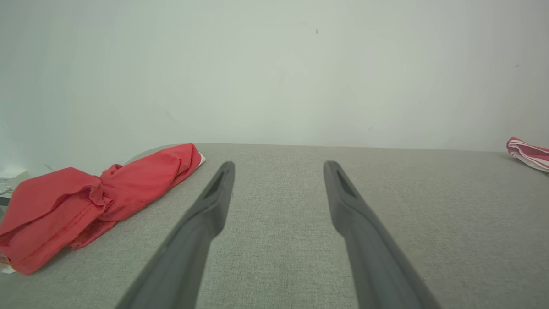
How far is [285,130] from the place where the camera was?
25.49 inches

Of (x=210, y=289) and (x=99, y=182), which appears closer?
(x=210, y=289)

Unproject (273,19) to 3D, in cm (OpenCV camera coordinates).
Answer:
(-0.2, -33.1, 54.4)

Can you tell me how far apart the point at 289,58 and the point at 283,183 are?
1.234 feet

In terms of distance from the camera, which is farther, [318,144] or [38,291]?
[318,144]

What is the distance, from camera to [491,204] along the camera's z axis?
301 mm

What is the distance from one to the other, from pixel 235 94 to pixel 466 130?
2.276 ft

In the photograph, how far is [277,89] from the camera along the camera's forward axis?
603 millimetres

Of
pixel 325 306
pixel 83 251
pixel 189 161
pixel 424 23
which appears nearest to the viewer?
pixel 325 306

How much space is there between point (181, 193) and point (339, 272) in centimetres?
23.7

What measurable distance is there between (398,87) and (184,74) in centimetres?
58.2

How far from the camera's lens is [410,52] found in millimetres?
565

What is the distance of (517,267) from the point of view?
21.3cm

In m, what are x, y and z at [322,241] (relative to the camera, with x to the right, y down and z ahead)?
(0.055, 0.098, 0.243)

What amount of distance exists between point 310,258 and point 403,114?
567mm

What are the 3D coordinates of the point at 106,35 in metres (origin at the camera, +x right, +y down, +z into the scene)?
(-0.435, -0.309, 0.559)

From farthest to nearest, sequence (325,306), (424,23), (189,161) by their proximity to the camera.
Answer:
(424,23) → (189,161) → (325,306)

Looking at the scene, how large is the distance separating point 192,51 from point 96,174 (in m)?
0.52

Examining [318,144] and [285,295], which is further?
[318,144]

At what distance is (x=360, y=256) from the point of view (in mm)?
68

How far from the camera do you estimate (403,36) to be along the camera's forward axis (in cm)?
55.2

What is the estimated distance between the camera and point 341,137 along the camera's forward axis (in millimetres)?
654

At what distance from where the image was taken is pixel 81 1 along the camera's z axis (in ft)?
1.74
